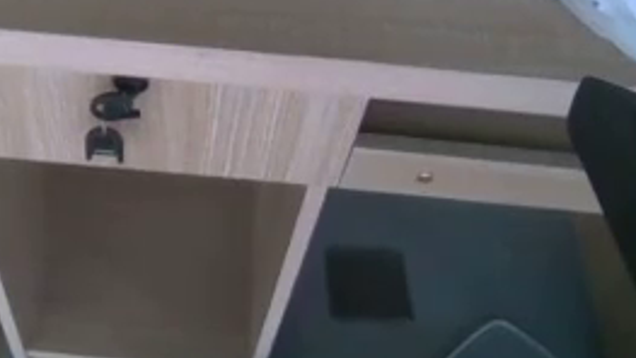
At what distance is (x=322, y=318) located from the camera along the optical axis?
3.697 feet

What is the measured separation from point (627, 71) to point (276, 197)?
0.359 m

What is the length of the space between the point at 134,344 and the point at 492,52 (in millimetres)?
613

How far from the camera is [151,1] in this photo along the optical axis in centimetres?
44.1

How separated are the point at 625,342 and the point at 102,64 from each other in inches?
35.79

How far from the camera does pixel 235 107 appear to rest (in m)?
0.492

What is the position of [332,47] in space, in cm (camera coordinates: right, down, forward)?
(0.6, -7.3, 44.8)

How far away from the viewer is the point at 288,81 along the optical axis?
0.449 m

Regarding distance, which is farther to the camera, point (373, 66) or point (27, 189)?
point (27, 189)

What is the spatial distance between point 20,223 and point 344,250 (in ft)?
1.758

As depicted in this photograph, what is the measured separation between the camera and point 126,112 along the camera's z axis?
46.3 centimetres

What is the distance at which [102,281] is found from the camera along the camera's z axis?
3.147ft

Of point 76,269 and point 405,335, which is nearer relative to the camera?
point 76,269

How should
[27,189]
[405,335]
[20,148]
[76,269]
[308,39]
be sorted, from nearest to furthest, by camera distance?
[308,39]
[20,148]
[27,189]
[76,269]
[405,335]

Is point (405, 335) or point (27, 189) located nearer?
point (27, 189)

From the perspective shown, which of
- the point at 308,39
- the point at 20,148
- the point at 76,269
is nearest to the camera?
the point at 308,39

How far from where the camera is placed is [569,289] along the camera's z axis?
1227mm

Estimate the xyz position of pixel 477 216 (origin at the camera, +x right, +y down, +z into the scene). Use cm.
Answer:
(23.6, 5.7, 128.1)

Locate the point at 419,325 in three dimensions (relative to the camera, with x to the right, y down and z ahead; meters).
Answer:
(0.133, 0.202, 1.148)

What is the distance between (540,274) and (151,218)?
579 millimetres

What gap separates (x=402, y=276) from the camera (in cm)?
118.2

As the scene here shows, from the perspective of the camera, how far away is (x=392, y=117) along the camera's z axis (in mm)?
539

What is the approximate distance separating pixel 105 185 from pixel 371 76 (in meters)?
0.668
